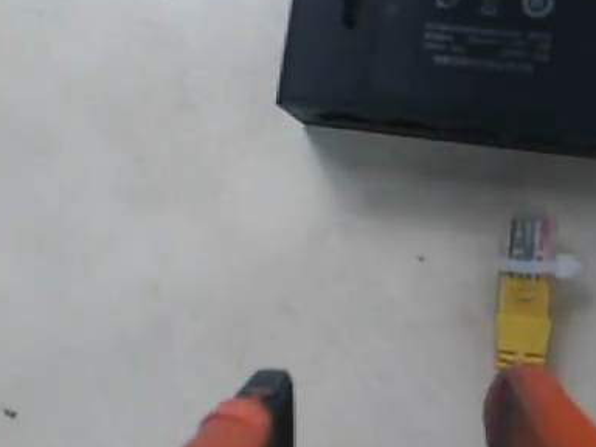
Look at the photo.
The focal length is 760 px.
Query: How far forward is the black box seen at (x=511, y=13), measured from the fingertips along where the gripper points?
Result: 2.1 inches.
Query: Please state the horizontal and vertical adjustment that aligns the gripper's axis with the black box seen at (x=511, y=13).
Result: Right: 0.9 inches and up: 2.3 inches.
